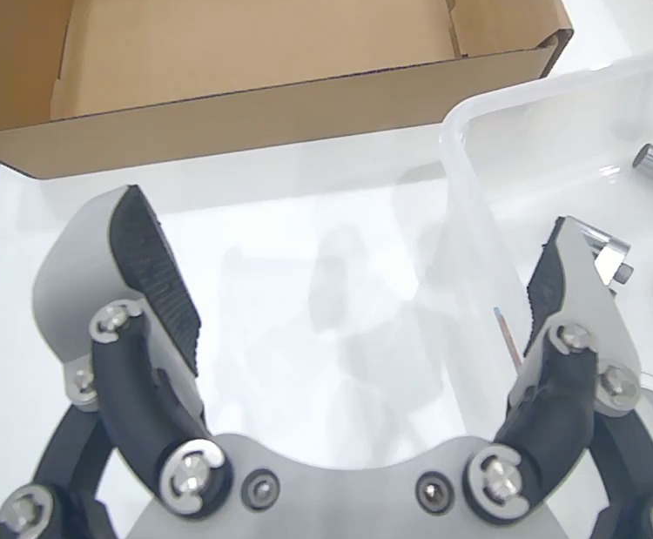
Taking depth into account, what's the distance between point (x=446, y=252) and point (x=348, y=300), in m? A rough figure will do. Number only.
0.06
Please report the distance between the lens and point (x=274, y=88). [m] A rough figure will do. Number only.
0.19
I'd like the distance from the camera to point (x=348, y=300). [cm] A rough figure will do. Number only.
23
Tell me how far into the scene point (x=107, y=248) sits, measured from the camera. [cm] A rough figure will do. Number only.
9
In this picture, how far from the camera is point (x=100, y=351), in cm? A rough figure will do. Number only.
8
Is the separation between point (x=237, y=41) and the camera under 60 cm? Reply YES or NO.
YES
